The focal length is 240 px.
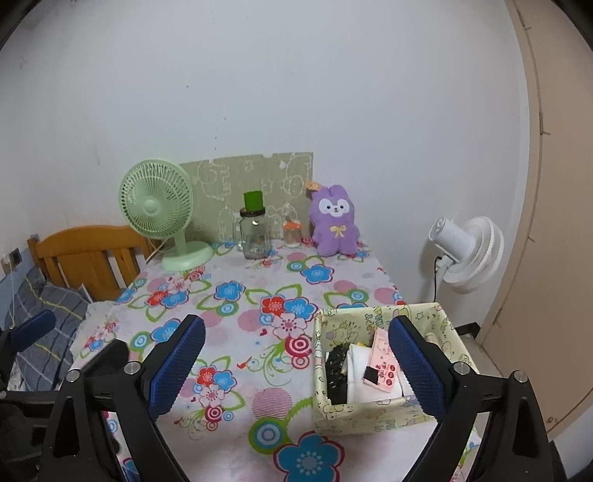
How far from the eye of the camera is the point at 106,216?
71.5 cm

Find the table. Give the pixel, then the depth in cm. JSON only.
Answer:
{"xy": [240, 432], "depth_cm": 23.3}

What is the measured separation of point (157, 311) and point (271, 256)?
35.5cm

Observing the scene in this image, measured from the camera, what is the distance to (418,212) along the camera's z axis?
79.9 cm

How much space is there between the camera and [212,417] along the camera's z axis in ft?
0.82

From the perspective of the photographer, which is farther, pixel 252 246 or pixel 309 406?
pixel 252 246

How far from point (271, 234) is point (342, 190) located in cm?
27.8

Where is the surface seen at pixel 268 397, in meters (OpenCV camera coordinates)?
(-0.041, 0.224, 0.288)

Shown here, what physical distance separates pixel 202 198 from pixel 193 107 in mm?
305

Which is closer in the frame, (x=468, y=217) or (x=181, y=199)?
(x=181, y=199)

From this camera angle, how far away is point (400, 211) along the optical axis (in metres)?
0.80

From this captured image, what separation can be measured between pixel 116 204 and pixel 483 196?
1.48 metres

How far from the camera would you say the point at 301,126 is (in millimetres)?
669

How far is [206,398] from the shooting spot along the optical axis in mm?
280

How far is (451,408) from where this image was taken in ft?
0.15

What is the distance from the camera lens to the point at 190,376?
313 mm

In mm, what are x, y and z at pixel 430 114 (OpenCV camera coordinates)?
(463, -445, 655)

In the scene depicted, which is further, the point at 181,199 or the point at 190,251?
the point at 190,251
